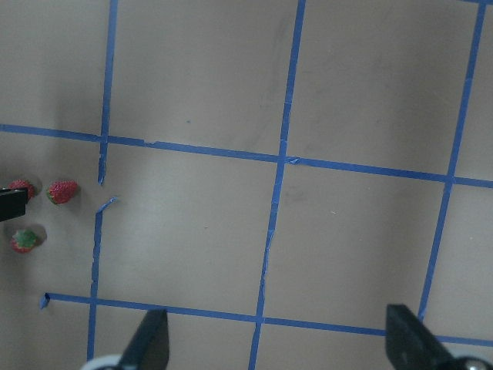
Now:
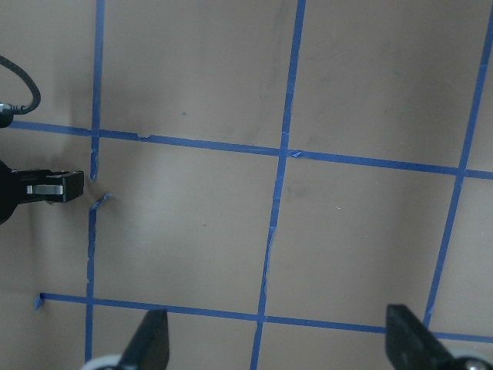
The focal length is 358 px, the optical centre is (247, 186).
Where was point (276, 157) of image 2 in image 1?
[275, 163]
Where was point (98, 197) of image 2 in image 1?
[104, 200]
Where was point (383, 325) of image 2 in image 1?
[378, 327]
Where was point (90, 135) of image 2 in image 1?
[99, 141]
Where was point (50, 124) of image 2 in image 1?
[61, 130]
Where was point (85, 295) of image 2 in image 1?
[89, 295]
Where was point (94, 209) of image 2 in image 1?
[100, 211]
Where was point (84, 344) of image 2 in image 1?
[86, 344]
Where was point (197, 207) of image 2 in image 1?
[199, 211]
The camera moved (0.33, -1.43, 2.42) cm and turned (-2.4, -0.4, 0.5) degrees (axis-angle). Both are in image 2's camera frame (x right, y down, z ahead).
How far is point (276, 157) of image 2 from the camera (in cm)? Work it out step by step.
Match in image 1: (275, 163)
Lens distortion: small
With the camera's turn undone = (275, 163) rotated by (2.4, 0.4, -0.5) degrees = (277, 148)
Disparity in y = 148 - 157 = -9 px, too small to triangulate
Depth ≈ 46.6 cm
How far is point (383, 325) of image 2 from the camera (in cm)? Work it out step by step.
Match in image 1: (378, 327)
Lens distortion: small
With the camera's turn undone = (378, 327) rotated by (2.4, 0.4, -0.5) degrees = (380, 309)
Disparity in y = 309 - 325 = -16 px
Pixels from centre = 309 - 186 = 123 px
Depth = (focal length × move down - pixels from centre × move ahead) / disparity = (358 × (-1.43) - 123 × 2.42) / (-16) = (-511.94 - 297.66) / (-16) = -809.6 / (-16) = 50.6 cm
